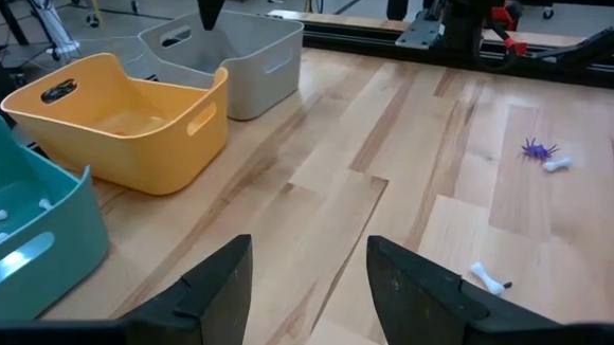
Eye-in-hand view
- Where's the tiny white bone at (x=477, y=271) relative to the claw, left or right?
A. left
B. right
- B
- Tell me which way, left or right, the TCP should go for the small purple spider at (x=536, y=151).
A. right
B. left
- A
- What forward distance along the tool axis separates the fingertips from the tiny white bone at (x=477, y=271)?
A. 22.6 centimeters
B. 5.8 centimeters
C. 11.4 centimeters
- C
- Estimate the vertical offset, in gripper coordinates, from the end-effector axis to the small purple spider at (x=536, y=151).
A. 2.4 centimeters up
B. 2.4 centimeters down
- B
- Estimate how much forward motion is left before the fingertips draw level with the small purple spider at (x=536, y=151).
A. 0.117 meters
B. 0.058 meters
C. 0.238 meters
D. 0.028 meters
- C
